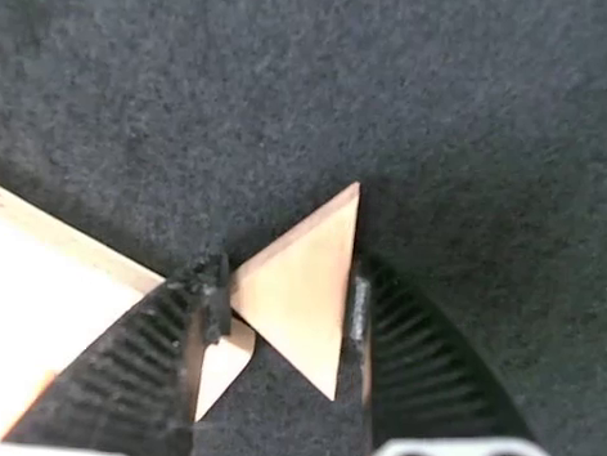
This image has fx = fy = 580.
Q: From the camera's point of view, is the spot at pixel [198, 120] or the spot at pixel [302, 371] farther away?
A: The spot at pixel [302, 371].
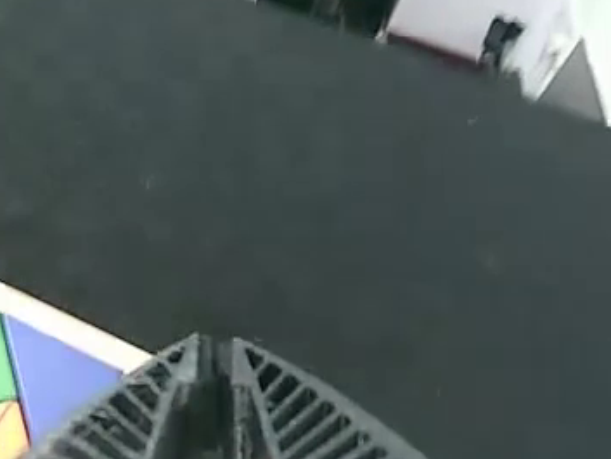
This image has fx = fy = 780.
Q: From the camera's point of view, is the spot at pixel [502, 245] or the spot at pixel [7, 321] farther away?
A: The spot at pixel [502, 245].
